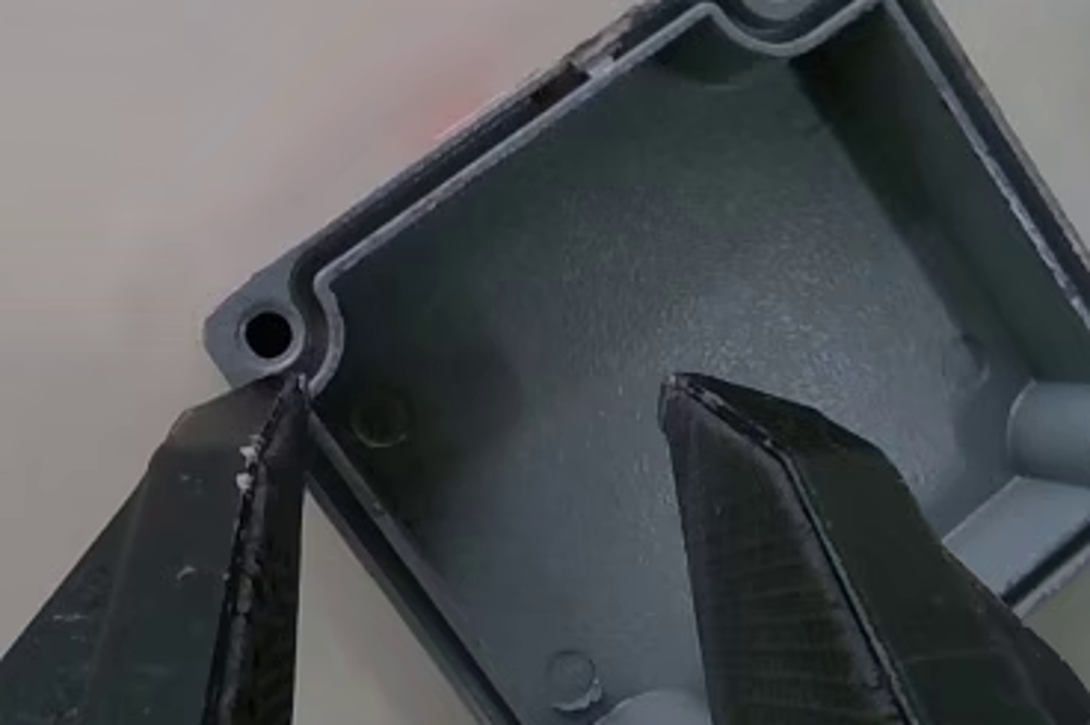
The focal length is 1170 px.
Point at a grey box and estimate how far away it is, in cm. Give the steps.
Location: (765, 187)
Opposite edges: (414, 627), (1034, 175)
Size in the image = sqrt((1034 - 414)**2 + (627 - 175)**2) = 767 px
True size ~ 7.7 cm
Depth = focal length * true size / size in the image = 1170 * 7.7 / 767 = 11.7 cm
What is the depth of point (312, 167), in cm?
11.8
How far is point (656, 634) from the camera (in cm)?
12.3
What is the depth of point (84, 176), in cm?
11.6
